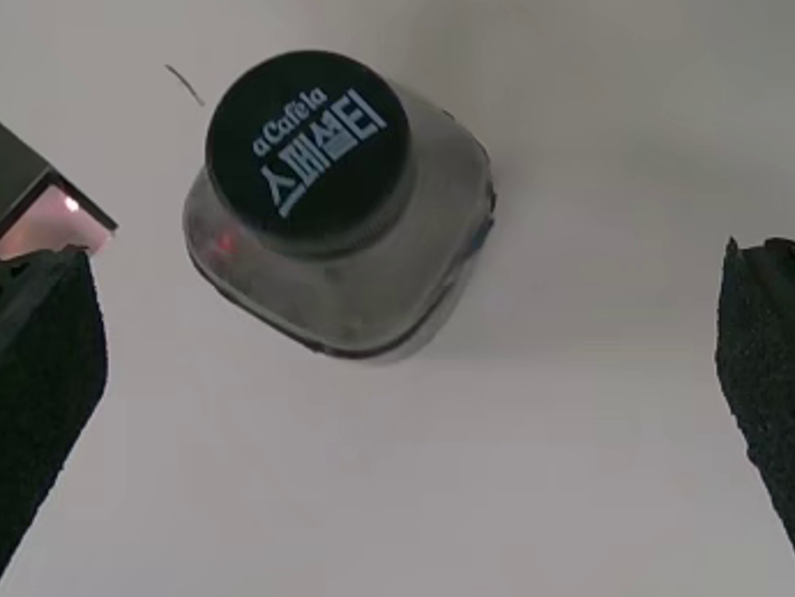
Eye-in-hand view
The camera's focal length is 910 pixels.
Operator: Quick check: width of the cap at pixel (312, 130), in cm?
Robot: 3.7 cm.
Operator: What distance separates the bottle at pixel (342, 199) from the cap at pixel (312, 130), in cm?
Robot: 1.5 cm.
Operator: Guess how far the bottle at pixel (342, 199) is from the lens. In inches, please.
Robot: 6.6 in.
